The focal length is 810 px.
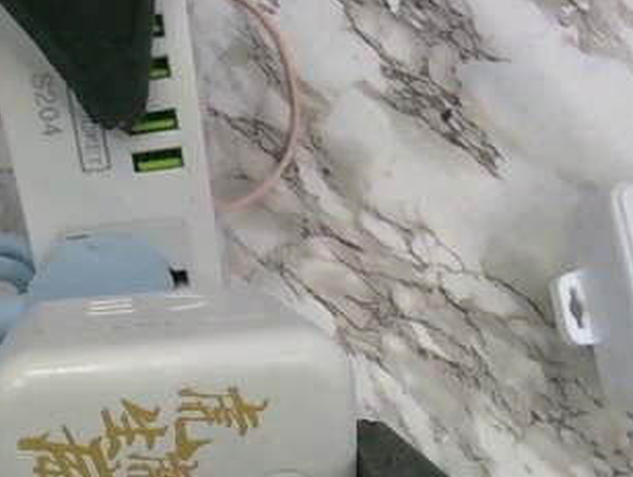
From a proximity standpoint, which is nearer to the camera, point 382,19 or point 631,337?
point 631,337

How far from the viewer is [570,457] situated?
0.341 meters

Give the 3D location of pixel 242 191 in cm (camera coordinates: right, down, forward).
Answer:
(-3.2, -1.9, 34.1)

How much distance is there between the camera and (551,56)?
15.79 inches

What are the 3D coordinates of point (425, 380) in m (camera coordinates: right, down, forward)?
(0.044, 0.059, 0.335)

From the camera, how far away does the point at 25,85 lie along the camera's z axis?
0.639 feet

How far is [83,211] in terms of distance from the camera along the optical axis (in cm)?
20.2

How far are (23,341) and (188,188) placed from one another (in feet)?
0.301

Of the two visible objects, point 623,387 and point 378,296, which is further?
point 378,296

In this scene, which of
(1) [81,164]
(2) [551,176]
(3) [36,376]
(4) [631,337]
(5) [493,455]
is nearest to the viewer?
(3) [36,376]

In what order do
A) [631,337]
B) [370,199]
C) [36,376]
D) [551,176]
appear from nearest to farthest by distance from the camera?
[36,376] → [631,337] → [370,199] → [551,176]

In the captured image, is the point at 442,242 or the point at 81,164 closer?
the point at 81,164

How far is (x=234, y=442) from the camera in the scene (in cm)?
11.4

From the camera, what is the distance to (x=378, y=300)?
34.1cm

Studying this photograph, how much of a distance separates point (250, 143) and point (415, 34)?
96 millimetres

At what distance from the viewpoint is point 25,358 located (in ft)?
0.361

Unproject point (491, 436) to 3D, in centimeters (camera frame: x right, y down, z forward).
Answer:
(7.1, 8.2, 33.5)

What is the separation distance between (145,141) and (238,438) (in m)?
0.107

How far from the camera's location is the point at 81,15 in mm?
179

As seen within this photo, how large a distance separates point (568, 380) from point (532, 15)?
0.565 ft

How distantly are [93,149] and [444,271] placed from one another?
0.628 ft

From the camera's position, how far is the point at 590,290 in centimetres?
30.3

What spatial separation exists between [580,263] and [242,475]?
221 millimetres
